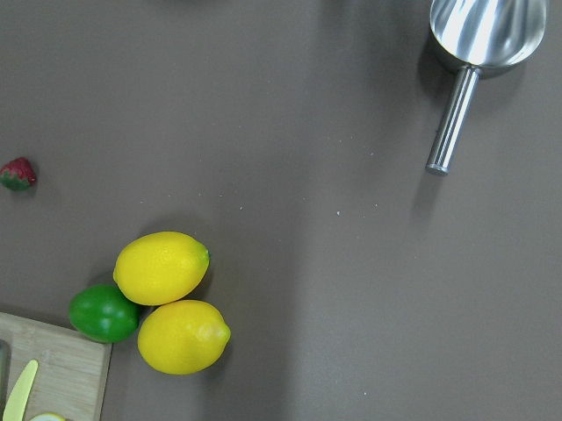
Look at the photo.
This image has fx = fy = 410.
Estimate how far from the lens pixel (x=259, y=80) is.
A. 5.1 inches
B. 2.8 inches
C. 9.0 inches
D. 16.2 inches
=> D
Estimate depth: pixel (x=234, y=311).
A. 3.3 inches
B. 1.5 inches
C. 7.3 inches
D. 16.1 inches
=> D
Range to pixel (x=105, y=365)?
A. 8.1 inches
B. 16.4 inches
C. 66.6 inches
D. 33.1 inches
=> B
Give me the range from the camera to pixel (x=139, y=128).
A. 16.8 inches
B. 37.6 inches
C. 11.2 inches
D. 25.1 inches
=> A
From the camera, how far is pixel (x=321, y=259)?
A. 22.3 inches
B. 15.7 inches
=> B
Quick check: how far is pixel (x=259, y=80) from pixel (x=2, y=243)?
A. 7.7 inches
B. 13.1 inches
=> B
